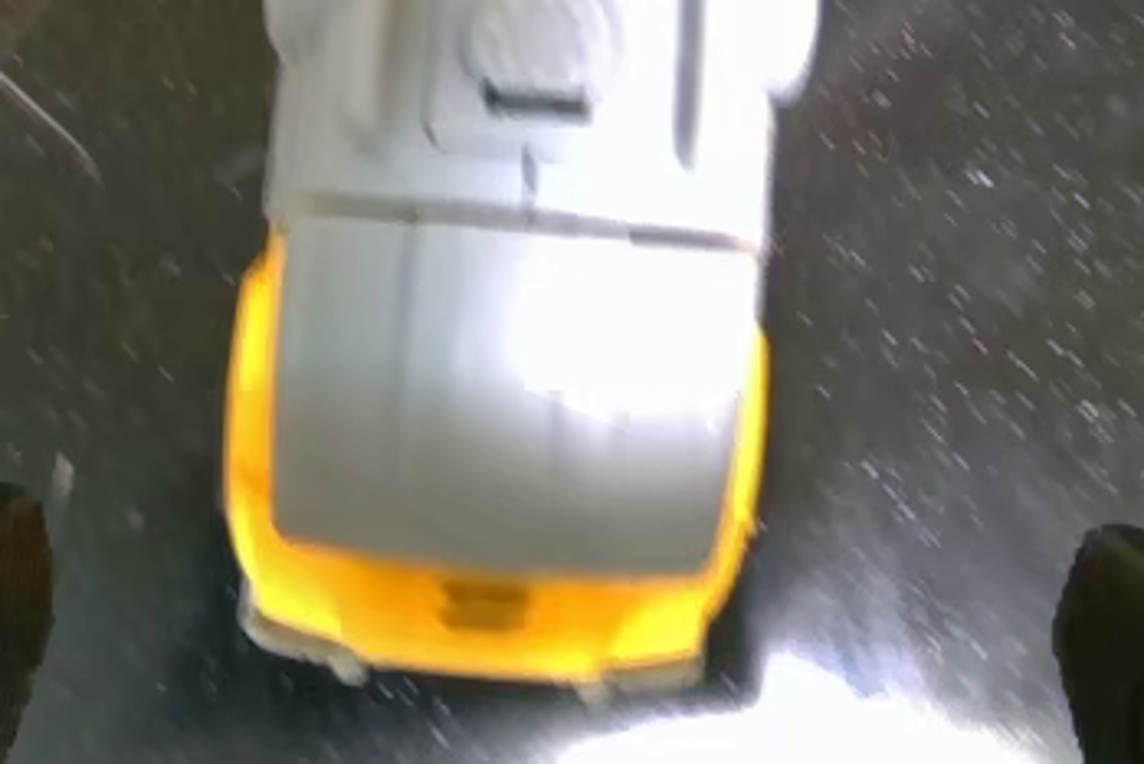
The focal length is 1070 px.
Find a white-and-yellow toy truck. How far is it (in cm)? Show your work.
Pixel: (526, 149)
Endpoints: (270, 149), (770, 191)
Apparent span = sqrt((770 - 270)^2 + (191 - 149)^2) = 502 px
Actual span: about 4.3 cm
Depth = focal length * actual span / apparent span = 1070 * 4.3 / 502 = 9.2 cm
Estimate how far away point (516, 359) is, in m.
0.085
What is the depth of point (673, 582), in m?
0.087
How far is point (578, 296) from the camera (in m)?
0.085
